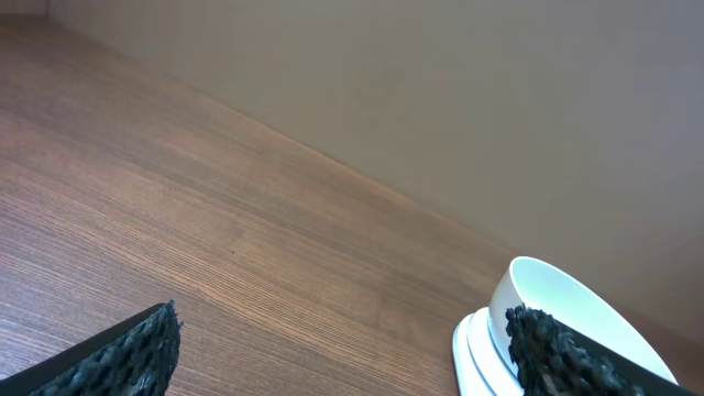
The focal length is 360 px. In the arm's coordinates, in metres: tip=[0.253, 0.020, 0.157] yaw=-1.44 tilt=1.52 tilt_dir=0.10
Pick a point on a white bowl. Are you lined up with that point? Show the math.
White bowl: at (536, 285)
Spot straight below the gripper: below the picture
Offset right in the picture ≈ 0.266 m
Offset up in the picture ≈ 0.224 m
Picture right, in the arm's axes = (cos(yaw), sin(yaw)) = (cos(-1.44), sin(-1.44)) = (0.130, -0.991)
Picture up, in the arm's axes = (-sin(yaw), cos(yaw)) = (0.991, 0.130)
Move = offset right * picture right + offset up * picture up = 0.266 * (0.130, -0.991) + 0.224 * (0.991, 0.130) = (0.257, -0.234) m
Goal = tip + move = (0.253, 0.020) + (0.257, -0.234) = (0.510, -0.214) m
Distance to move = sqrt(0.257^2 + (-0.234)^2) = 0.348 m
Lined up (within 0.02 m)? 0.348 >= 0.02, so no
